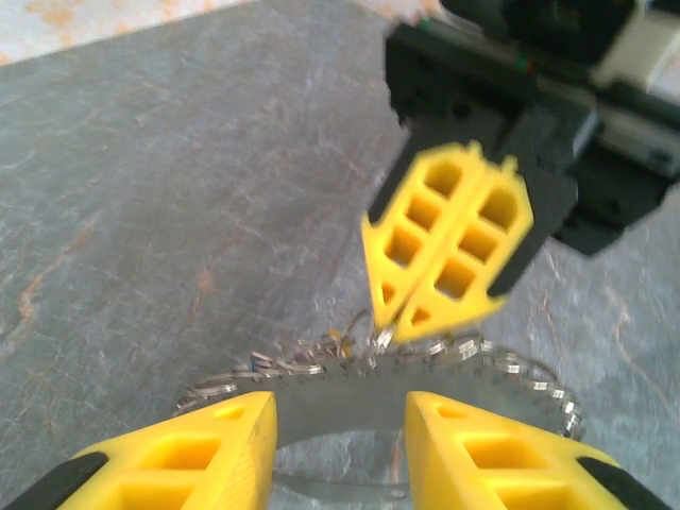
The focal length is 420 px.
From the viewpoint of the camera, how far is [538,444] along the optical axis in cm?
6.7

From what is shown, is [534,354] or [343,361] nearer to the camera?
[343,361]

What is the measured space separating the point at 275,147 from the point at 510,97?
32.6 cm

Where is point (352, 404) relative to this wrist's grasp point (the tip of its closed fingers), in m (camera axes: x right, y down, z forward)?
(0.006, 0.023, 0.067)

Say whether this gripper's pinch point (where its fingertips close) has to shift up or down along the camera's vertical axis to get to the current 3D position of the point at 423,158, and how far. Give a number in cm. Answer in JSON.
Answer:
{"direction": "up", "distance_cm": 6.5}

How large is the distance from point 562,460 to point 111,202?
36.1 centimetres

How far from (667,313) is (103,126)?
55.4cm

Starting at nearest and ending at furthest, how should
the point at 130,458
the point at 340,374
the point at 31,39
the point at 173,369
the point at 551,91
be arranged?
the point at 130,458 < the point at 551,91 < the point at 340,374 < the point at 173,369 < the point at 31,39

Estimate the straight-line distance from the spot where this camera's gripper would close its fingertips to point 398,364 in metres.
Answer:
0.052

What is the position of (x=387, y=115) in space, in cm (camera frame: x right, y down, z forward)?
(6.3, -16.9, 50.1)

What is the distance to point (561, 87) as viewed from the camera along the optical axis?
126 mm

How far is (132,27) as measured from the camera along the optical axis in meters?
0.520

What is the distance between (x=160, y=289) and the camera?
29.9 cm

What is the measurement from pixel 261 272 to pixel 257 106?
0.746ft

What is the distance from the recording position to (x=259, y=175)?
39.3 centimetres

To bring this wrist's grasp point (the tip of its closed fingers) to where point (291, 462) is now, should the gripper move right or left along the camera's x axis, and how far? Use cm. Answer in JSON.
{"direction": "left", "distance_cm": 2.7}

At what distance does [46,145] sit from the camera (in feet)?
1.205

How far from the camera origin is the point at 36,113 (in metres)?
0.391

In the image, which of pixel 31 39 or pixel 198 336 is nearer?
pixel 198 336

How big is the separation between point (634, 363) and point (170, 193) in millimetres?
411

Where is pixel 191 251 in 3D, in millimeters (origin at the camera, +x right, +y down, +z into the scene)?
(-111, -4, 325)

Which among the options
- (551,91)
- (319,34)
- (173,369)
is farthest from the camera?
(319,34)

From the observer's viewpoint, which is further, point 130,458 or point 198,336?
point 198,336

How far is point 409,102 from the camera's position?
0.515 feet

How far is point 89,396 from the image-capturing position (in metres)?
0.246

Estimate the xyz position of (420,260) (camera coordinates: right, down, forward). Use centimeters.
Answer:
(2.6, 0.1, 12.8)

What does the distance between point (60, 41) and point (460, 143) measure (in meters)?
0.526
